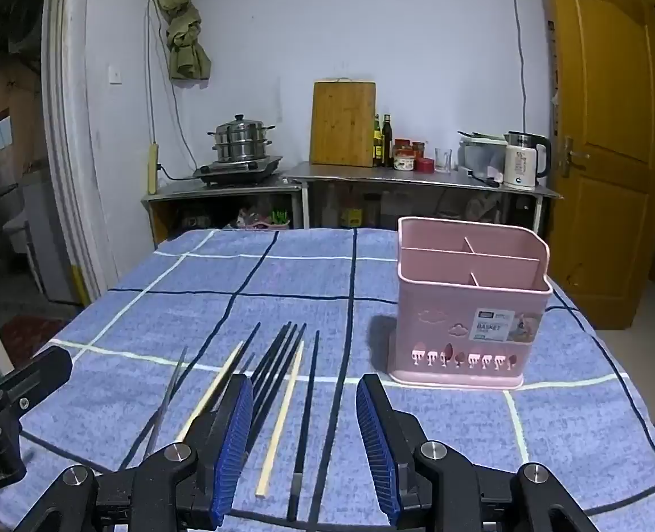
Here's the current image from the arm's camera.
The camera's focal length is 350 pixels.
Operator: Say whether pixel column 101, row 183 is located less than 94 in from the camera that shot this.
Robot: yes
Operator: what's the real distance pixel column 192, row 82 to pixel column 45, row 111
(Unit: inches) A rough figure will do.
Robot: 34 in
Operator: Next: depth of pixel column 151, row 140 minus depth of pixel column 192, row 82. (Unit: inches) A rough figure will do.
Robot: -9 in
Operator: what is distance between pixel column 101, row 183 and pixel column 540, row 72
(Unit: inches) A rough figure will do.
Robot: 85 in
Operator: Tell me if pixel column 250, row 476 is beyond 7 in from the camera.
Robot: yes
